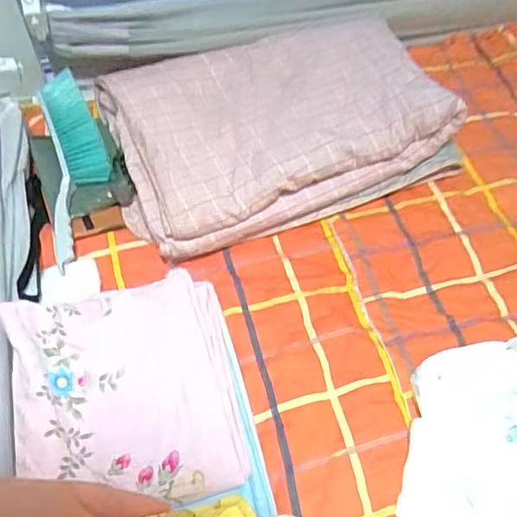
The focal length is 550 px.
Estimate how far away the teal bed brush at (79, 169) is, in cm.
85.1
